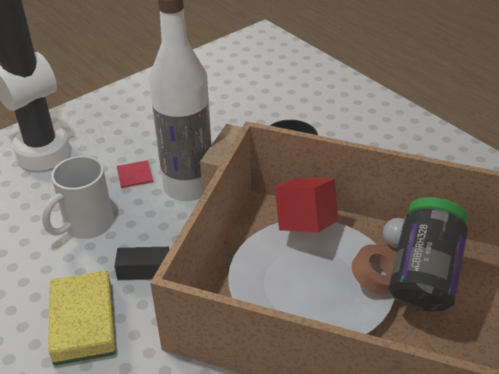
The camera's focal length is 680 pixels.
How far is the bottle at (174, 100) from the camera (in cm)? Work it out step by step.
True size ≈ 7.4 cm
Opposite edges: (152, 102), (208, 98)
Apparent size = √((208 - 152)² + (102 - 98)²) = 56 px
Depth = focal length × true size / apparent size = 680 × 7.4 / 56 = 89.9 cm
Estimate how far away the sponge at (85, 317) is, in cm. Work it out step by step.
True size ≈ 7.3 cm
Opposite edges: (49, 320), (112, 315)
Apparent size = √((112 - 49)² + (320 - 315)²) = 63 px
Depth = focal length × true size / apparent size = 680 × 7.3 / 63 = 78.8 cm
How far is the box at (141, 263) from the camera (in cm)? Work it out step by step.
True size ≈ 4.1 cm
Opposite edges: (141, 247), (142, 278)
Apparent size = √((142 - 141)² + (278 - 247)²) = 31 px
Depth = focal length × true size / apparent size = 680 × 4.1 / 31 = 89.9 cm
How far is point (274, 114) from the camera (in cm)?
114.0
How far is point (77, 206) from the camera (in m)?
0.89
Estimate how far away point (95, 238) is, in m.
0.93
